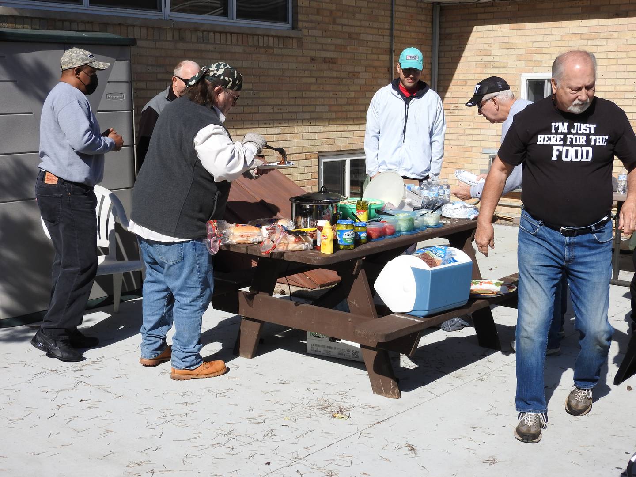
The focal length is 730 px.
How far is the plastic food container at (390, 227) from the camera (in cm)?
486.3
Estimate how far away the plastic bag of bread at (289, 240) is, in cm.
450.0
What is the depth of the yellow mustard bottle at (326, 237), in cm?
437.5
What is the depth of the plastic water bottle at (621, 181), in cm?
760.5
